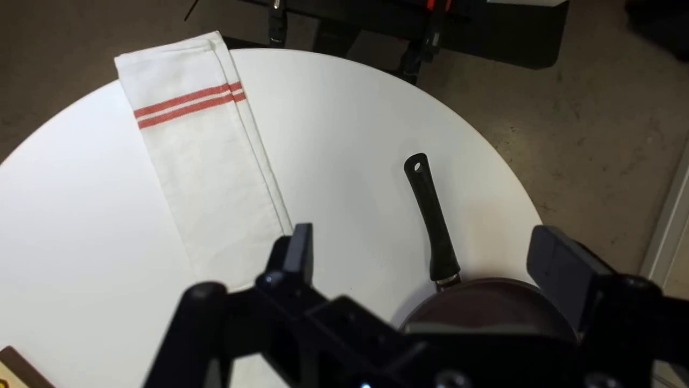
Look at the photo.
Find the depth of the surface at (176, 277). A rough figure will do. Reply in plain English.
Depth: 0.5 m.
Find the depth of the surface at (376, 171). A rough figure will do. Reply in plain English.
Depth: 0.5 m.
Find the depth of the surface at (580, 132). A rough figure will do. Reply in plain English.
Depth: 1.5 m.
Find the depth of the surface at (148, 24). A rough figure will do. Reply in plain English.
Depth: 1.3 m.
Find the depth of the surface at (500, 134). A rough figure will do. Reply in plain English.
Depth: 1.4 m.
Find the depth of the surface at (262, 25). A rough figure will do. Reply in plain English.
Depth: 1.3 m.
